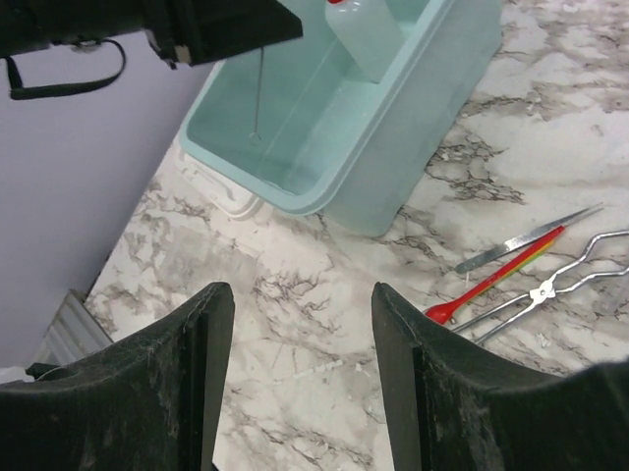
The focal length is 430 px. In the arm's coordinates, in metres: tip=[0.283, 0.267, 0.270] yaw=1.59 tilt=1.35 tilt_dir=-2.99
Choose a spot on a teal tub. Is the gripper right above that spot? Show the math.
Teal tub: at (398, 112)
Spot straight below the gripper: (477, 374)
Error right in the picture ≈ -0.002 m
Error up in the picture ≈ 0.181 m
Picture right, in the arm's axes = (cos(yaw), sin(yaw)) = (cos(1.59), sin(1.59)) = (-0.019, 1.000)
Picture up, in the arm's axes = (-sin(yaw), cos(yaw)) = (-1.000, -0.019)
Move = error right · picture right + error up · picture up = -0.002 · (-0.019, 1.000) + 0.181 · (-1.000, -0.019) = (-0.181, -0.005) m
Goal = tip + move = (0.283, 0.267) + (-0.181, -0.005) = (0.102, 0.262) m
Length of the move = √((-0.181)² + (-0.005)²) = 0.181 m
Lined up (within 0.02 m)? 0.181 ≥ 0.02, so no
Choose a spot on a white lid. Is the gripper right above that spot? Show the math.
White lid: at (236, 201)
Spot straight below the gripper: (477, 374)
Error right in the picture ≈ -0.260 m
Error up in the picture ≈ 0.232 m
Picture right, in the arm's axes = (cos(yaw), sin(yaw)) = (cos(1.59), sin(1.59)) = (-0.019, 1.000)
Picture up, in the arm's axes = (-sin(yaw), cos(yaw)) = (-1.000, -0.019)
Move = error right · picture right + error up · picture up = -0.260 · (-0.019, 1.000) + 0.232 · (-1.000, -0.019) = (-0.227, -0.264) m
Goal = tip + move = (0.283, 0.267) + (-0.227, -0.264) = (0.056, 0.003) m
Length of the move = √((-0.227)² + (-0.264)²) = 0.348 m
Lined up (within 0.02 m)? 0.348 ≥ 0.02, so no
